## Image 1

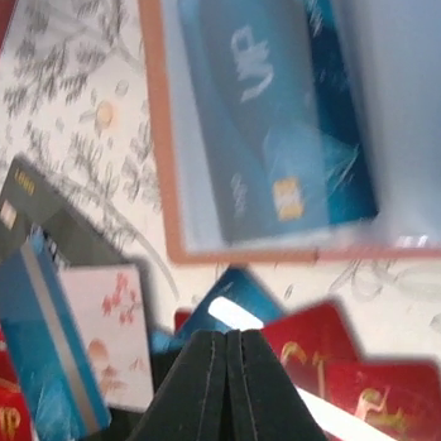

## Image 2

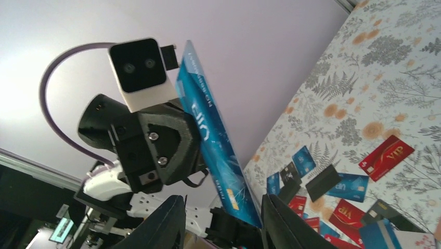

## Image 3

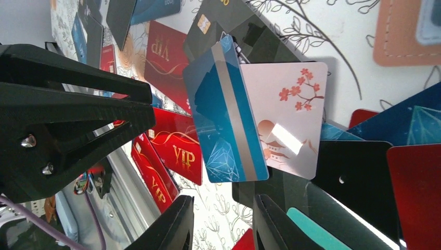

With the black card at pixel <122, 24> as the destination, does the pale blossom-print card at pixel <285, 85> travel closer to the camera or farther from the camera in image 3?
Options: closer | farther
farther

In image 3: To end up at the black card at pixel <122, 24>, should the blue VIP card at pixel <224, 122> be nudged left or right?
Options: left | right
left

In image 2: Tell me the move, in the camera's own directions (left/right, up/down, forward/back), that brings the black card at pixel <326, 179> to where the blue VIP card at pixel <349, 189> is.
Right: 0.7 inches; down: 0.2 inches; back: 2.3 inches.

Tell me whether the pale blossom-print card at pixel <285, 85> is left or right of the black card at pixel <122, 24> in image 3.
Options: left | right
right

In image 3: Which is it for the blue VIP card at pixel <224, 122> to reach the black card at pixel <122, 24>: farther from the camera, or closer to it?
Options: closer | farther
farther

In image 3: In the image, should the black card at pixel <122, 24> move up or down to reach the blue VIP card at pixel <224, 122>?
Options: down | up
down

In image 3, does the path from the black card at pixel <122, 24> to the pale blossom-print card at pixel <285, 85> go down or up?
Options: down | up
down

